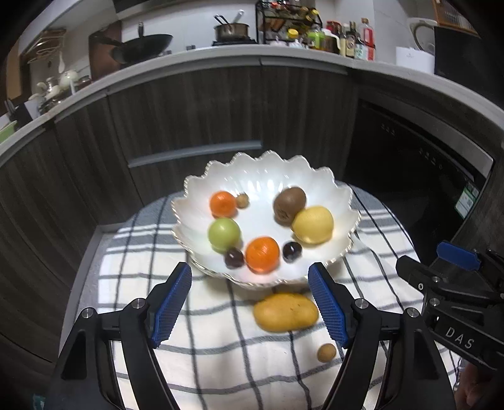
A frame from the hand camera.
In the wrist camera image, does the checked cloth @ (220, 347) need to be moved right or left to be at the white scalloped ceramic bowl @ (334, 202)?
Right.
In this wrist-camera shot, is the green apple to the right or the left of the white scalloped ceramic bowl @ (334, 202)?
Left.
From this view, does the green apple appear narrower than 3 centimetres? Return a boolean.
False
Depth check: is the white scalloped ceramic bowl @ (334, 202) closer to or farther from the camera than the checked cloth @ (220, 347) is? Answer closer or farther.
Farther.
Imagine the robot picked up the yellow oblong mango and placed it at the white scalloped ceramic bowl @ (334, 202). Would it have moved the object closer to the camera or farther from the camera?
Farther.
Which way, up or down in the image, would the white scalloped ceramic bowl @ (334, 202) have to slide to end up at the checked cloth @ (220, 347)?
Down.
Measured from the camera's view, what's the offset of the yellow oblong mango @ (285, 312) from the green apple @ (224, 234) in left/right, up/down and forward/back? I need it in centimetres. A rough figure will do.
Right 7 centimetres, then down 8 centimetres, then back 7 centimetres.
